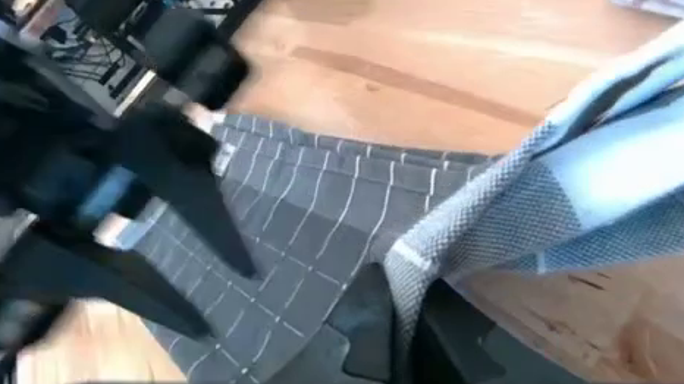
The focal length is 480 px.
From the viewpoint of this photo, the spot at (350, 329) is 7.0cm away.
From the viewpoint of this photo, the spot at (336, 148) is 33.9cm away.
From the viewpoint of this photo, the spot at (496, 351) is 6.3cm away.
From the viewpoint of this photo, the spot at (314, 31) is 47.1cm away.
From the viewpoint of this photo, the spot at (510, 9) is 31.0cm away.
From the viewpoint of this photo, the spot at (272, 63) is 49.3cm away.
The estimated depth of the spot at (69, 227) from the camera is 21.0cm.
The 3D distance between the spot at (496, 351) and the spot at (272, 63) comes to 46.5cm.
